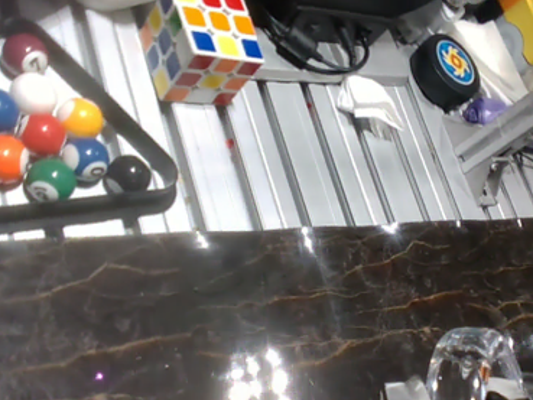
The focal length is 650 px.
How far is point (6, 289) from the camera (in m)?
0.33
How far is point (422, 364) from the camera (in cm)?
49.1
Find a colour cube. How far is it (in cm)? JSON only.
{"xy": [200, 39], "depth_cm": 41.5}
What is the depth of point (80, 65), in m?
0.40
